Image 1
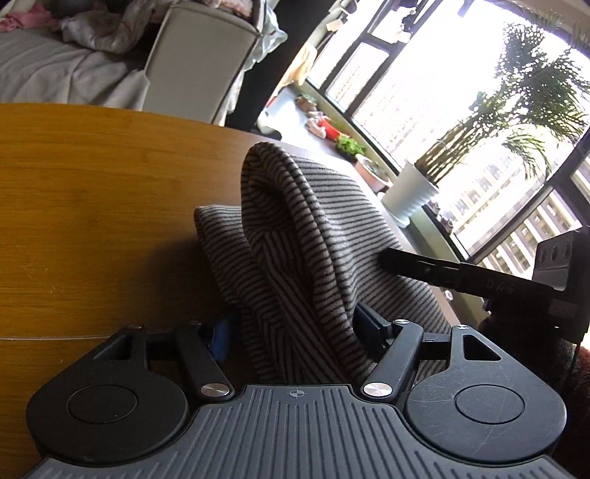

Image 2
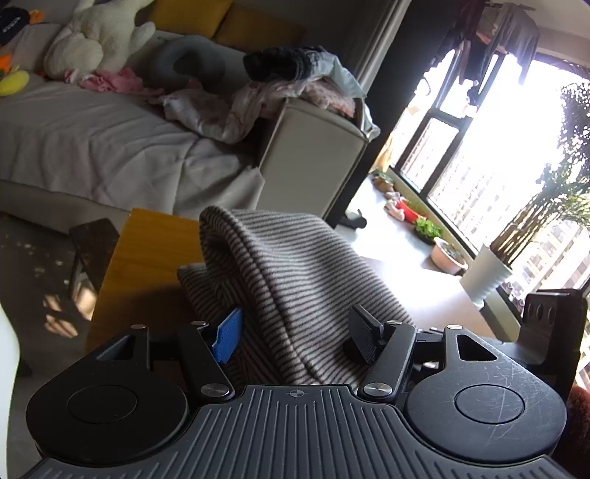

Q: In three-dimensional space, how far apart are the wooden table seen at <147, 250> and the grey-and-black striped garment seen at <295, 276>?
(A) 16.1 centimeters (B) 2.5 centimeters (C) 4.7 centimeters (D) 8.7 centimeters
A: (A)
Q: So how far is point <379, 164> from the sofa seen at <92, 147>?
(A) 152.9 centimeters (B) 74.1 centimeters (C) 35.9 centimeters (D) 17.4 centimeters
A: (A)
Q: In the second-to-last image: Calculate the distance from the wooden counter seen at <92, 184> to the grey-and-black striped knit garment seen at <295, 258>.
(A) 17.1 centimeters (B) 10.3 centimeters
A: (A)
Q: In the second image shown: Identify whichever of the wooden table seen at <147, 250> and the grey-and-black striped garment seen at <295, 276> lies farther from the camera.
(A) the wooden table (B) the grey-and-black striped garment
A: (A)
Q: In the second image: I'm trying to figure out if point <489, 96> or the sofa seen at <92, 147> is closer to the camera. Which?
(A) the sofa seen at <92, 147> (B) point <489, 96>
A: (A)
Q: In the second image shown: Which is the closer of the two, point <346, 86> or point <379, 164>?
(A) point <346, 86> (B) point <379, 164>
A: (A)
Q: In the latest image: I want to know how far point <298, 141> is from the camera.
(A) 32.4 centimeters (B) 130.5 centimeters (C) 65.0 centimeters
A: (C)
